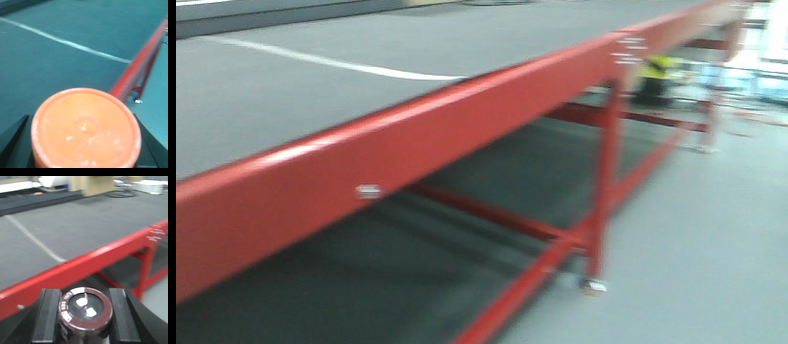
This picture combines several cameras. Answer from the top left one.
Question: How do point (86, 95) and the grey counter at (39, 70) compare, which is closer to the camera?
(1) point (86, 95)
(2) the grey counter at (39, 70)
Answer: (1)

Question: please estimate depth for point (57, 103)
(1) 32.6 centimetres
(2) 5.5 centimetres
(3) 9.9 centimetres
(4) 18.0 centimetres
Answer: (3)

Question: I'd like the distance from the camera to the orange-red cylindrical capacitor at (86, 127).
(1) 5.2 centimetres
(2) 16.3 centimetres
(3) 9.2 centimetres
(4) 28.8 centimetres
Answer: (3)

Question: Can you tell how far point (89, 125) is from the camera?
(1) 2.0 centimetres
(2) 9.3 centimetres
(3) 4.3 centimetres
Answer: (2)

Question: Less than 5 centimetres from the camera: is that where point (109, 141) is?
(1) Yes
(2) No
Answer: (2)

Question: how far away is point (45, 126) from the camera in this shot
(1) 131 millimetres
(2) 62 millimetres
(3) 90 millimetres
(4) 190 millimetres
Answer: (3)

